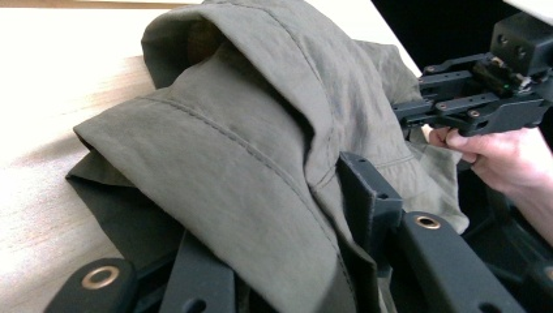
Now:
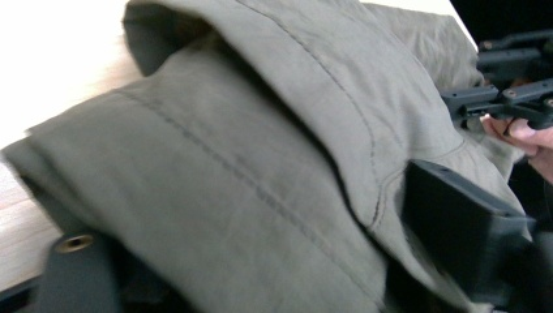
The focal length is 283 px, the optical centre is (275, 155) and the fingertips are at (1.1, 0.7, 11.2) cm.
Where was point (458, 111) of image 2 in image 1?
[401, 122]
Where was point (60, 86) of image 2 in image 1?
out of view
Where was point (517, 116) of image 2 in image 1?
[452, 127]
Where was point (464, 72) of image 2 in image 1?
[406, 95]
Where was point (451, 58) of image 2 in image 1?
[393, 86]
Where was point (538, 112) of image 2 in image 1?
[465, 122]
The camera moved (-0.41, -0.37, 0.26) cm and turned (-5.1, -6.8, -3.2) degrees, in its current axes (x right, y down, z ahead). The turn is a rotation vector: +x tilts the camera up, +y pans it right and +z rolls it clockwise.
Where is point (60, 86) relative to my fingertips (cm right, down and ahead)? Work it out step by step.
Match in image 1: out of view, so can't triangulate
Depth by eye ≈ 9.4 cm
Right of the camera = (x - centre x) × depth / focal length = (60 - 275) × 9.4 / 283 = -7.1 cm
Down from the camera = (y - centre y) × depth / focal length = (86 - 155) × 9.4 / 283 = -2.3 cm
Offset = (right, down, depth) - fingertips = (-7.1, -2.3, 9.4) - (1.1, 0.7, 11.2) = (-8.2, -3.0, -1.8) cm
Would closing now pinch that exact spot? no
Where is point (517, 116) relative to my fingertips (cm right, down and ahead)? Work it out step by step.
Match in image 1: (452, 127)
Lens distortion: small
Without the rotation = (452, 127) rotated by (5.1, 6.8, 3.2) degrees = (508, 110)
Shift in x = 508 - 517 = -9 px, too small to triangulate
Depth by eye ≈ 18.2 cm
Right of the camera ≈ 15.7 cm
Down from the camera ≈ -2.6 cm
Offset = (right, down, depth) - fingertips = (15.7, -2.6, 18.2) - (1.1, 0.7, 11.2) = (14.6, -3.3, 7.0) cm
Would closing now pinch that exact spot? no
